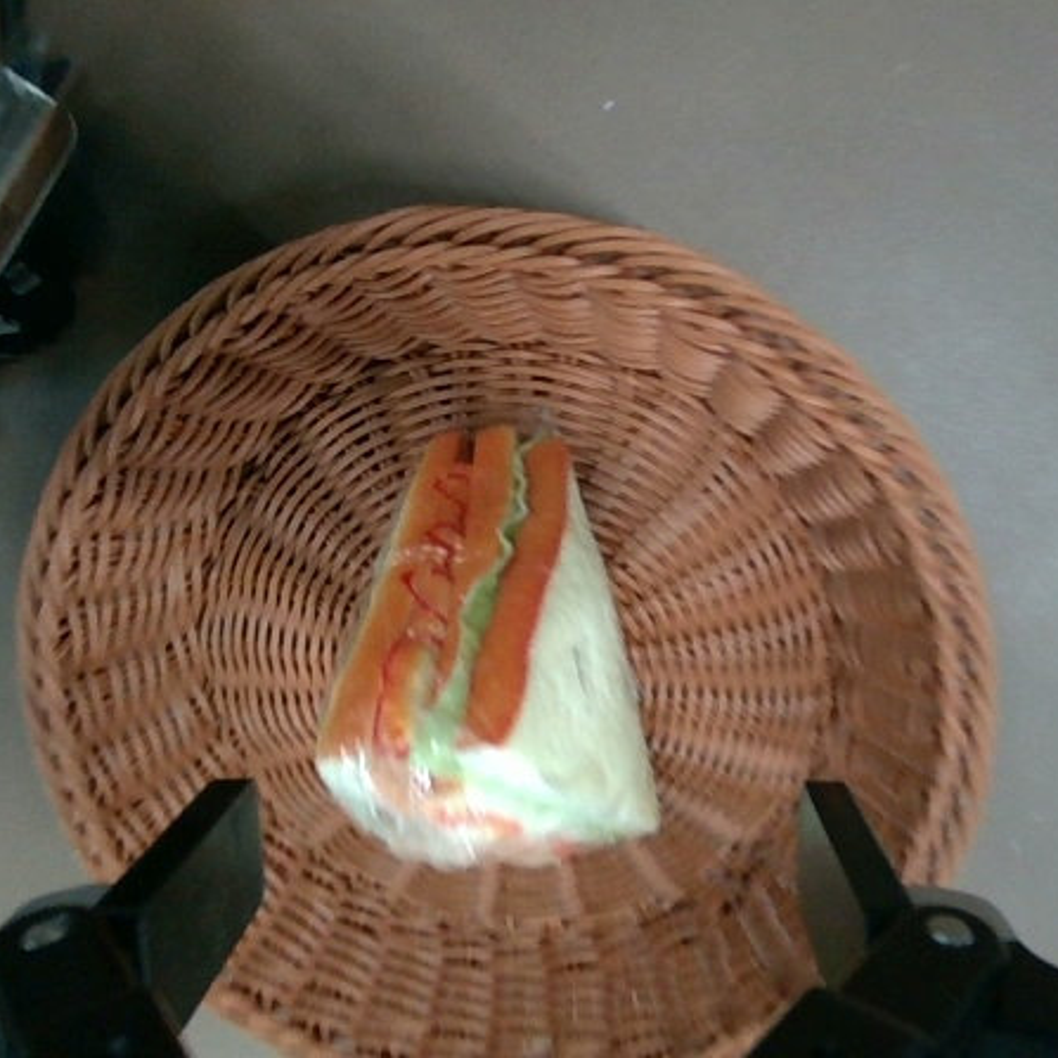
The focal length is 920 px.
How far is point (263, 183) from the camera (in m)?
0.294
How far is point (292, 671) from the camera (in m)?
0.319
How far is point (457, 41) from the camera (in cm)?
28.0
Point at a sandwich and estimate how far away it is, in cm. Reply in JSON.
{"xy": [493, 654], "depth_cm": 20.9}
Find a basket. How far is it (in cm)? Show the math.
Position in the image: (836, 538)
Edge pixels: (22, 631), (990, 631)
Span in pixels = 990 - 22 = 968 px
Physical span ≈ 28.7 cm
Distance = focal length * physical span / span in pixels = 920 * 28.7 / 968 = 27.3 cm
